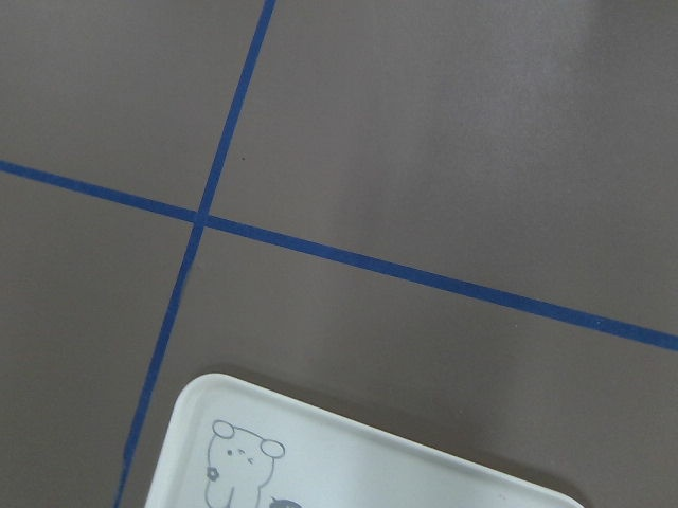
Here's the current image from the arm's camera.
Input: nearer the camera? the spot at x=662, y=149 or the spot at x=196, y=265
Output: The spot at x=662, y=149.
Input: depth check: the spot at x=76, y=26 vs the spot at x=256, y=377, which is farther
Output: The spot at x=76, y=26.
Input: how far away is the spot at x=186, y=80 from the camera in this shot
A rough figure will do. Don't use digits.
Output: Forty-three centimetres.
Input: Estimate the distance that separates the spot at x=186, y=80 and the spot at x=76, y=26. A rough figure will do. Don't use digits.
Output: Fourteen centimetres.
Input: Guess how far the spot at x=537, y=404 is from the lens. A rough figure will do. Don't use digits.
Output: Thirty-four centimetres.
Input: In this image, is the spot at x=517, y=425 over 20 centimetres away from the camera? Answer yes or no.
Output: Yes.
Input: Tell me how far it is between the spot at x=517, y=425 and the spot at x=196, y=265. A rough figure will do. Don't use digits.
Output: Twenty-seven centimetres.
